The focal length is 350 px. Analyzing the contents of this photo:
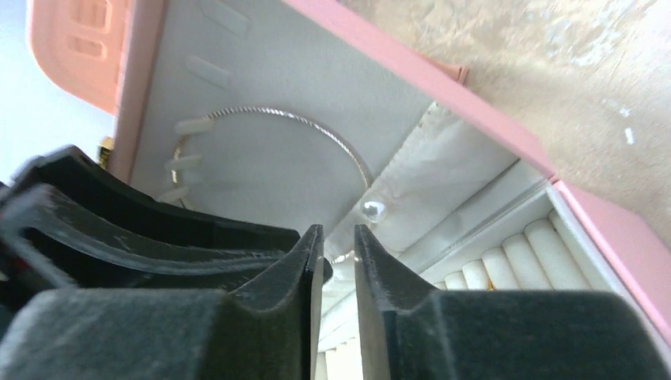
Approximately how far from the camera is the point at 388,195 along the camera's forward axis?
0.191 metres

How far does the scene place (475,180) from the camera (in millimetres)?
178

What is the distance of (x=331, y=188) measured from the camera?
0.196m

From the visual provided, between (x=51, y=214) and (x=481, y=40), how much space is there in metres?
0.298

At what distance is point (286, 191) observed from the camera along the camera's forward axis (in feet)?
0.642

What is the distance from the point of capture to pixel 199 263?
129 mm

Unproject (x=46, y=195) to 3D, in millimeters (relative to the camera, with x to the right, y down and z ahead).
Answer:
(-87, 0, 100)

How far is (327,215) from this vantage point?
211 millimetres

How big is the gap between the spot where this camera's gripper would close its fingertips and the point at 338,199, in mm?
54

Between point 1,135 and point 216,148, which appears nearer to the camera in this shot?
point 216,148

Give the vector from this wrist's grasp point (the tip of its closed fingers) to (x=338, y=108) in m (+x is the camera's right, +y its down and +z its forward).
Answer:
(0.000, -0.056, 0.011)

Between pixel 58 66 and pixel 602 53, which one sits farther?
pixel 602 53

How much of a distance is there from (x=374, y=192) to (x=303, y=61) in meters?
0.080

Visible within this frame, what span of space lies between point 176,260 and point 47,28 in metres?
0.132

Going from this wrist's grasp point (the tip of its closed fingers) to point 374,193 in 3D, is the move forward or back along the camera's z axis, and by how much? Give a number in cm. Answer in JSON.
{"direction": "forward", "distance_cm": 4.2}

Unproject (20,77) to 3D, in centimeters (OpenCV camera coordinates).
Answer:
(-38.9, -14.3, 41.1)

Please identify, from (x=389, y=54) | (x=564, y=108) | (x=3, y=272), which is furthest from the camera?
(x=564, y=108)

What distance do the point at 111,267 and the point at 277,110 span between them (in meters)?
0.093

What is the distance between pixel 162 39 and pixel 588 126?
231mm

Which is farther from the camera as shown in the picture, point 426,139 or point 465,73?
point 465,73

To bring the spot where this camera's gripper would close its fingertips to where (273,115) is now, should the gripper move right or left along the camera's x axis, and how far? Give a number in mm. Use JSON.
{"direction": "left", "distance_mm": 31}

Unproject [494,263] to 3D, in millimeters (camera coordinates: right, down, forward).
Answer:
(76, 34, 172)

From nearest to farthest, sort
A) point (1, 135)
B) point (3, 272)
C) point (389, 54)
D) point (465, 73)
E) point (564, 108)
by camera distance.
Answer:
point (3, 272) → point (389, 54) → point (564, 108) → point (465, 73) → point (1, 135)

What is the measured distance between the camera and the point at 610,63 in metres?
0.199

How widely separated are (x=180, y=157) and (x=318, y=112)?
73mm

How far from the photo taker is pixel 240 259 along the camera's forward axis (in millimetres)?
143

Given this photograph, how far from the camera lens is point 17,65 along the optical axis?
405 mm
